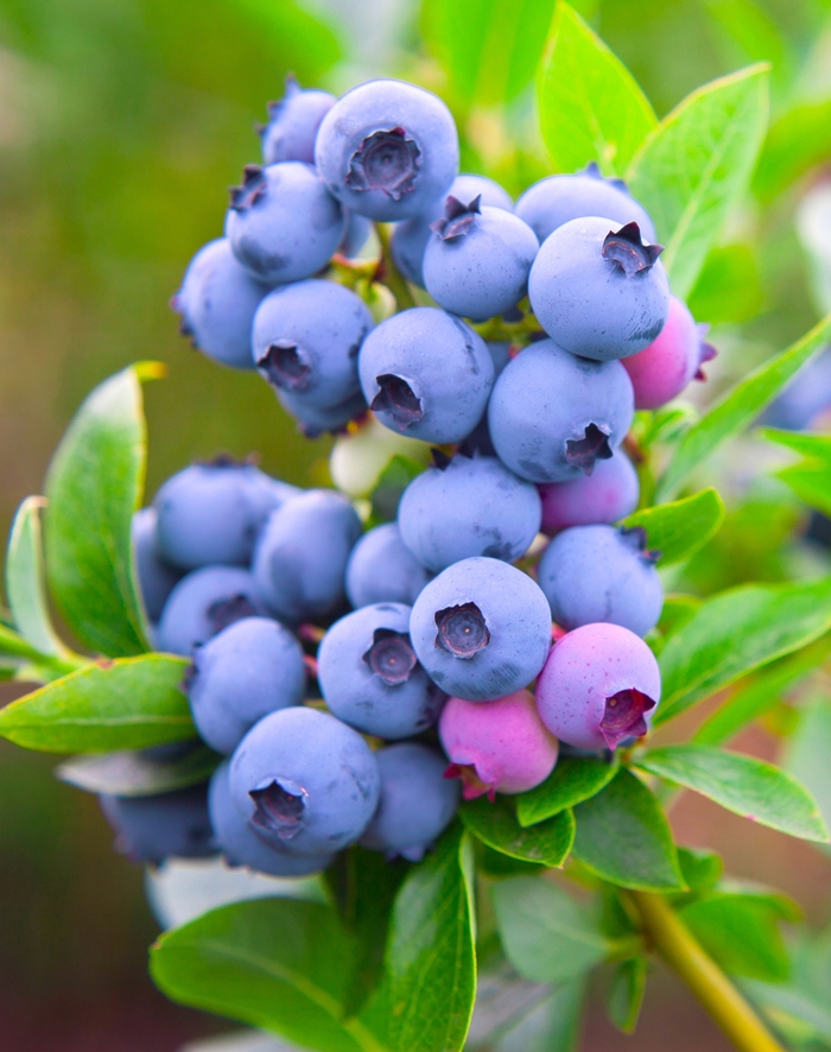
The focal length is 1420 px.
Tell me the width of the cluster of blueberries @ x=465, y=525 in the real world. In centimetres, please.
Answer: 5.2 centimetres
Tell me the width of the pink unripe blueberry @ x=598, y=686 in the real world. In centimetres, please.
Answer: 1.3 centimetres
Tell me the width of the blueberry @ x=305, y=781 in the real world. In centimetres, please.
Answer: 1.6 centimetres
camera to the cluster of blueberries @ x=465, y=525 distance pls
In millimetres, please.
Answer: 147 millimetres
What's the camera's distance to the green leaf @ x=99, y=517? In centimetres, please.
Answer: 18.3 centimetres
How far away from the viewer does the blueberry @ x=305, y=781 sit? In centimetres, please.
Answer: 15.0 centimetres
